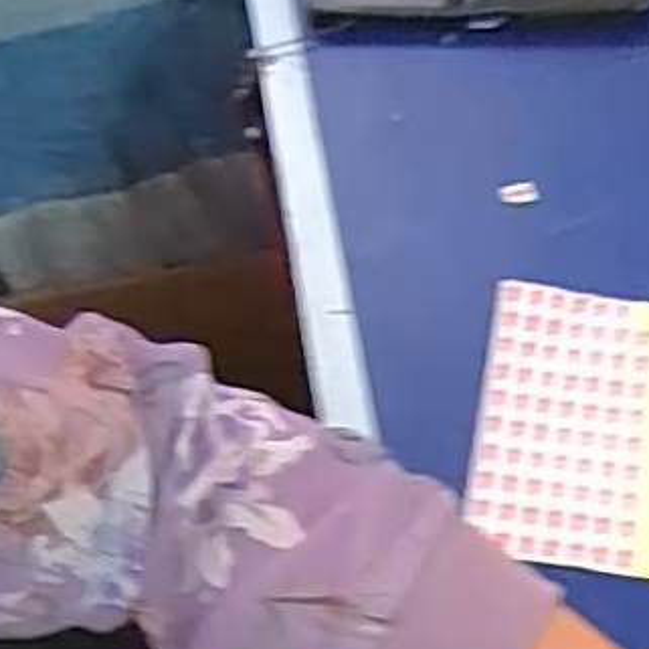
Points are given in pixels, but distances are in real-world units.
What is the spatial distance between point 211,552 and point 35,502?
0.062m

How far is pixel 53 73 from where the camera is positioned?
25.78 inches

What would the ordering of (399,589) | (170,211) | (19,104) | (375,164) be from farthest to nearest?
1. (170,211)
2. (19,104)
3. (375,164)
4. (399,589)

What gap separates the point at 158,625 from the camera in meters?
0.373

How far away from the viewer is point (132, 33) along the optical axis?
0.642 metres

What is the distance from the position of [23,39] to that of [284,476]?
14.29 inches

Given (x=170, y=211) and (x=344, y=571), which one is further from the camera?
(x=170, y=211)

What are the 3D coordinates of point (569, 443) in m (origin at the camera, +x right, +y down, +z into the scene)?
(0.094, 0.046, 0.429)

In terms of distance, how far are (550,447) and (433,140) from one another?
0.530 ft

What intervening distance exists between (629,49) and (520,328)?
0.527 ft

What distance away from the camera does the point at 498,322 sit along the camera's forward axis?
458mm

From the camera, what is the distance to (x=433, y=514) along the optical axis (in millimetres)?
359

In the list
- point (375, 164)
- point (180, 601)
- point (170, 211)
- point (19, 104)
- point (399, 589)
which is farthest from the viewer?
point (170, 211)

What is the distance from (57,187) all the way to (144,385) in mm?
391

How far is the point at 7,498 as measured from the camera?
1.026ft

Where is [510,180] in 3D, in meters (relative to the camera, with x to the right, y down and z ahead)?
(0.081, -0.062, 0.501)

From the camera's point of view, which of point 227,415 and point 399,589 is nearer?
point 399,589

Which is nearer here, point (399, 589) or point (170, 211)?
point (399, 589)

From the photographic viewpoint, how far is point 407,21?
54.8 cm

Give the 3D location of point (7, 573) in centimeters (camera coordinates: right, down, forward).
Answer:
(-8.9, 7.0, 32.2)

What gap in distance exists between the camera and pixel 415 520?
1.156 ft

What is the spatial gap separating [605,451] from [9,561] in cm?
22.3

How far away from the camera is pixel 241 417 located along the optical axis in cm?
37.3
